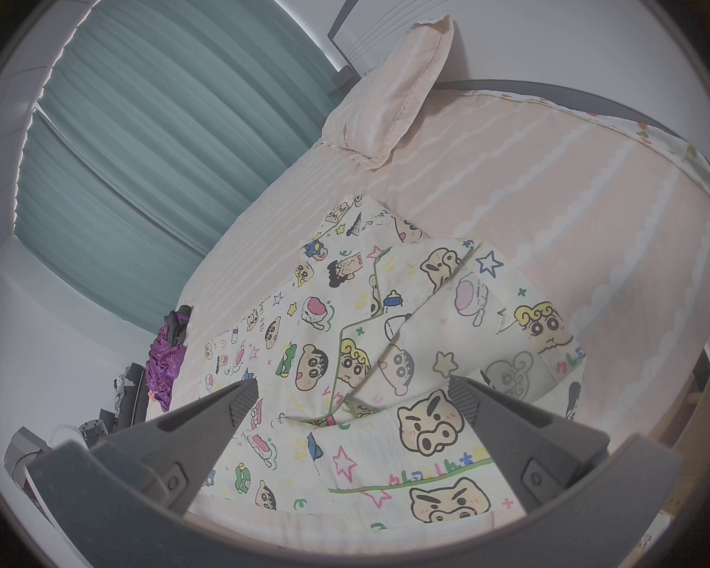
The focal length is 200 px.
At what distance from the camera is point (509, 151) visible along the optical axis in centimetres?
22.3

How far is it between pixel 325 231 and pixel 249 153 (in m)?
1.343

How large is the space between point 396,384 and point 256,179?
1613mm

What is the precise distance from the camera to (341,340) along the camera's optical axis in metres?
0.202

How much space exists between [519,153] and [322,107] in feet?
4.865

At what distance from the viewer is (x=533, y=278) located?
0.146 m

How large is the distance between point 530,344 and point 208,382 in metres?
0.555

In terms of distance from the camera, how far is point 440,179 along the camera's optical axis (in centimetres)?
27.7

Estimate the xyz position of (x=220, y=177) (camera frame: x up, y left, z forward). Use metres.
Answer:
(0.771, 0.977, 1.200)

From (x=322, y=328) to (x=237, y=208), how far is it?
156.5cm

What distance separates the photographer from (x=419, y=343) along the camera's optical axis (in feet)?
0.562

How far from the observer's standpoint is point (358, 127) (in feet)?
1.388

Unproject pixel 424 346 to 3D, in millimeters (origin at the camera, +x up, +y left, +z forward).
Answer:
(-54, -61, 169)

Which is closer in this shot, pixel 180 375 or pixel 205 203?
pixel 180 375

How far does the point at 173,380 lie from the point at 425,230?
90.3 cm

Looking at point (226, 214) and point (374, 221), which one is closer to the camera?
point (374, 221)

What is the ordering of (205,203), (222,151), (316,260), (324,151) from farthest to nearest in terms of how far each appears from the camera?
(205,203) → (222,151) → (324,151) → (316,260)

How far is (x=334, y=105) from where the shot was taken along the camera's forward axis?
1.159m

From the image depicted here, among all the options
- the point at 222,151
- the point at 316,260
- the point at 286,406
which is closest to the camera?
the point at 286,406

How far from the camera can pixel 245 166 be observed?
1220 mm

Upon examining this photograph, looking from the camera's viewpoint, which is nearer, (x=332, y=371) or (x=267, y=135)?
(x=332, y=371)

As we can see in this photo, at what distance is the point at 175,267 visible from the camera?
1465 mm

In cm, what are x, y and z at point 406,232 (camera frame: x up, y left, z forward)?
(6.2, -6.2, 23.8)
